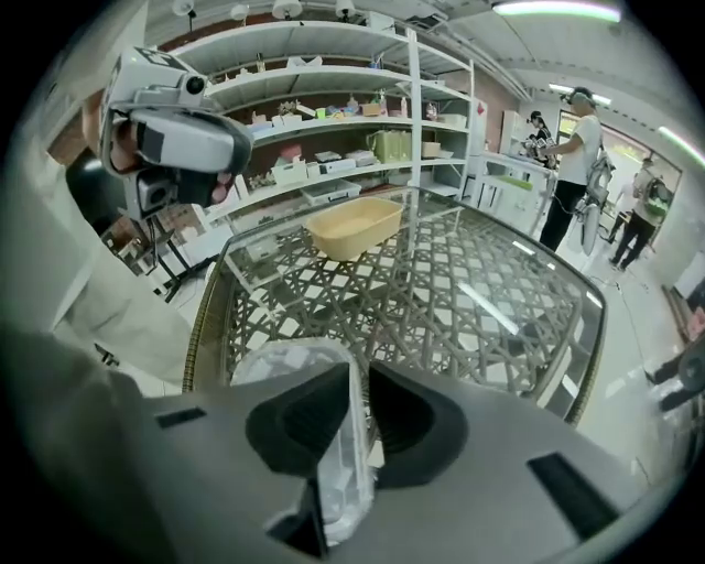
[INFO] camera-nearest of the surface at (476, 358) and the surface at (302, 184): The surface at (476, 358).
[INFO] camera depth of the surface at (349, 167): 1.203 m.
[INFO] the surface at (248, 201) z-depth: 1.023 m.
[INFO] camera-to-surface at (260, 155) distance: 1.210 m.
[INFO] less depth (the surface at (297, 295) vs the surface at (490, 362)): The surface at (490, 362).
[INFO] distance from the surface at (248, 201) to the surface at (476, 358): 1.445 m.
